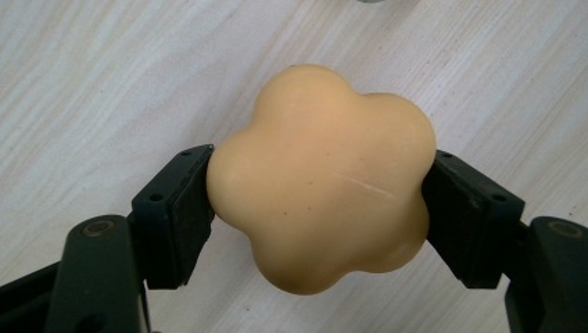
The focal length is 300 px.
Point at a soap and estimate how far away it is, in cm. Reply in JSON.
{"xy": [316, 172], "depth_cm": 7.8}
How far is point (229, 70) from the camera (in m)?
0.16
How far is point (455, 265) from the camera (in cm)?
8.0
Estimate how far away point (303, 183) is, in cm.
7.8
